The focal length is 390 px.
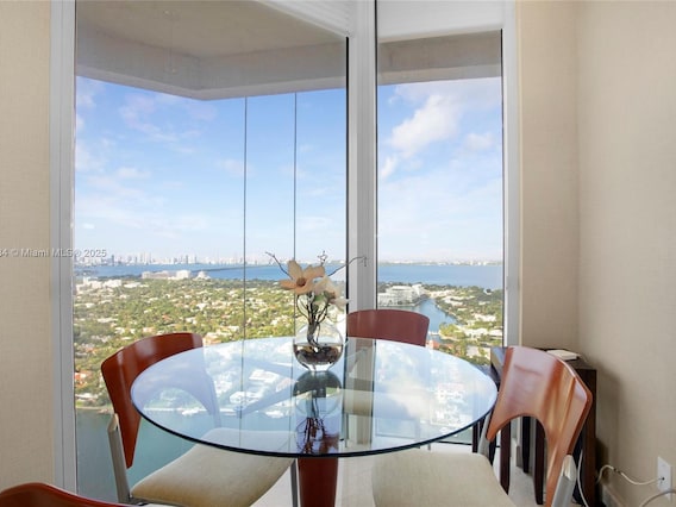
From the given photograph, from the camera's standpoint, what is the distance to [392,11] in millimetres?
2640

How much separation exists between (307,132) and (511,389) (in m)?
1.92

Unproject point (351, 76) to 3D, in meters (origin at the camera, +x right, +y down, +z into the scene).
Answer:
(0.09, -1.19, 2.64)

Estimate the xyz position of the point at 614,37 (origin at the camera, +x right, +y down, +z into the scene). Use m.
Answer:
(1.31, -1.03, 1.87)

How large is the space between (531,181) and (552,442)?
5.33ft

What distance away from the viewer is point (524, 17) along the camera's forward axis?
7.62 ft

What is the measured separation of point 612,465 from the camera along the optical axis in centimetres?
191

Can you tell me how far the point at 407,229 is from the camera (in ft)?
8.67

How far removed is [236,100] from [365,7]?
43.6 inches

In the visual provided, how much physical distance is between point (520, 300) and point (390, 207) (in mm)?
998

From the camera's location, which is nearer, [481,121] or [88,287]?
[88,287]

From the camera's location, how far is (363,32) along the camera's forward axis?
8.58ft

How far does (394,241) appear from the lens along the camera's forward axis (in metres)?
2.66

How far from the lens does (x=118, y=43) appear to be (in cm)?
196

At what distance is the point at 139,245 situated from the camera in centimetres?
202

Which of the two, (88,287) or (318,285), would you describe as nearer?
(318,285)

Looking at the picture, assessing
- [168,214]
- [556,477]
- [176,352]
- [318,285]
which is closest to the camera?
[556,477]

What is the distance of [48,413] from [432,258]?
7.27ft

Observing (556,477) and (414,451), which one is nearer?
(556,477)

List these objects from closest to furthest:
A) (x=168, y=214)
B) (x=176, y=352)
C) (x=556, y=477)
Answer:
(x=556, y=477) → (x=176, y=352) → (x=168, y=214)

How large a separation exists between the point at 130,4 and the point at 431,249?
7.20 ft

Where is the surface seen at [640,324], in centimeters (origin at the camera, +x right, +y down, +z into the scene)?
(129, 30, 168)

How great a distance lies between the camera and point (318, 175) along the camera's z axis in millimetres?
2620
